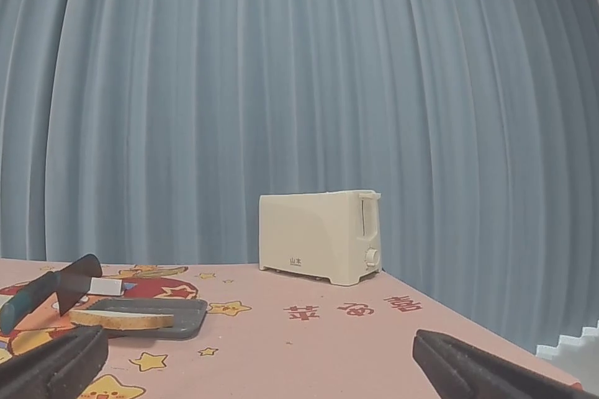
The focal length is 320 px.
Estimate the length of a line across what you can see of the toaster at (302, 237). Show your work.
True size: about 23.5 cm
Opposite edges: (259, 237), (379, 237)
Apparent size = 379 - 259 = 120 px
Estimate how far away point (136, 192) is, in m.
1.210
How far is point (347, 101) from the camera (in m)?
1.271
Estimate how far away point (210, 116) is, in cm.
123.7
